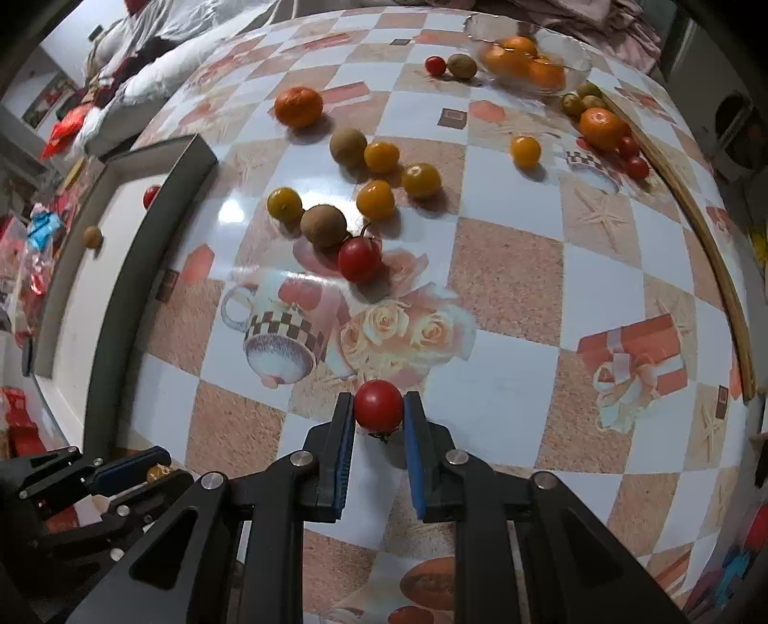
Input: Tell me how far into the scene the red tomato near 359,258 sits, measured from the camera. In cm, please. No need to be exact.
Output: It's 14 cm away.
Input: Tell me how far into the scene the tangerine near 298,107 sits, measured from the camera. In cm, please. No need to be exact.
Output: It's 17 cm away.
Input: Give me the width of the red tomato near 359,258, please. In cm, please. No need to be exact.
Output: It's about 2 cm across.
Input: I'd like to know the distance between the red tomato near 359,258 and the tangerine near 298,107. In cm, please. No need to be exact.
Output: They're about 14 cm apart.
